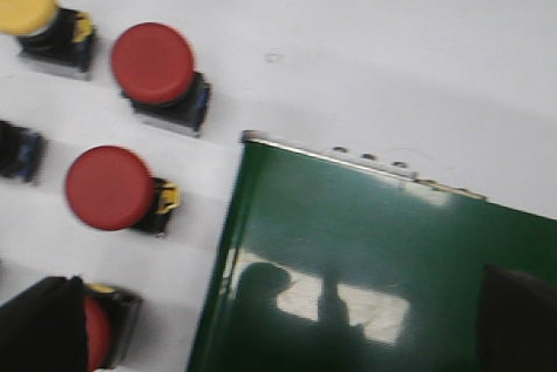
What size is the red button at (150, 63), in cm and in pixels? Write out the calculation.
Actual size ~ 3.6 cm
Edge pixels: (111, 63), (194, 63)
Size in the image = 194 - 111 = 83 px
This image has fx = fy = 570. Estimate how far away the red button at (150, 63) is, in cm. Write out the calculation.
Distance = focal length * actual size / size in the image = 570 * 3.6 / 83 = 24.7 cm
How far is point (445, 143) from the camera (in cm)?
33.4
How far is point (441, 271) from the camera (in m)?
0.253
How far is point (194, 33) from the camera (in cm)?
34.1
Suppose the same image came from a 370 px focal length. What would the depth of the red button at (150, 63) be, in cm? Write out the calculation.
Distance = focal length * actual size / size in the image = 370 * 3.6 / 83 = 16.0 cm
